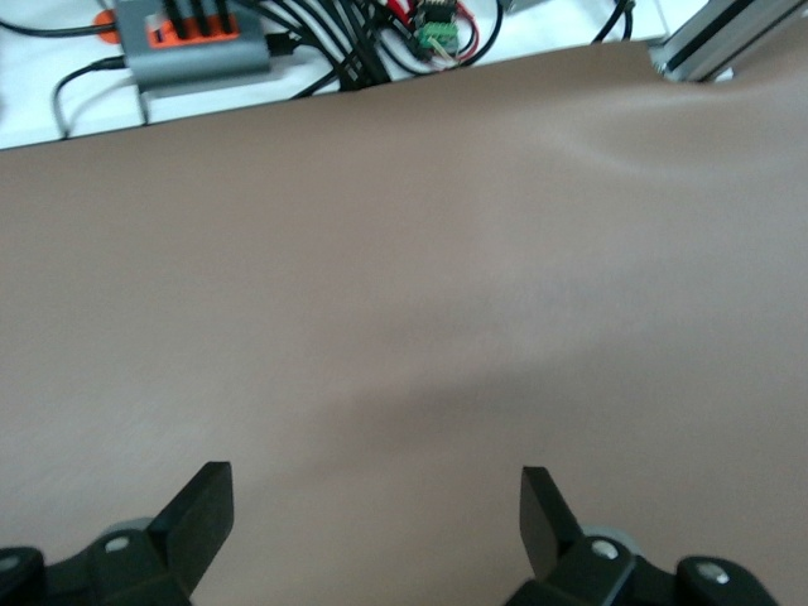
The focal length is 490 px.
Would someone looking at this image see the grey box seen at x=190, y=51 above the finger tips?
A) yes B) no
A

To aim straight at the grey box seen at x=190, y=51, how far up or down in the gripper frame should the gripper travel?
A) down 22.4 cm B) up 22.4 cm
B

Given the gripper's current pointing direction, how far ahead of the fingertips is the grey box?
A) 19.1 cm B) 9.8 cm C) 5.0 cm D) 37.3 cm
A

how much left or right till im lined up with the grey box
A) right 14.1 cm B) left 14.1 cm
B

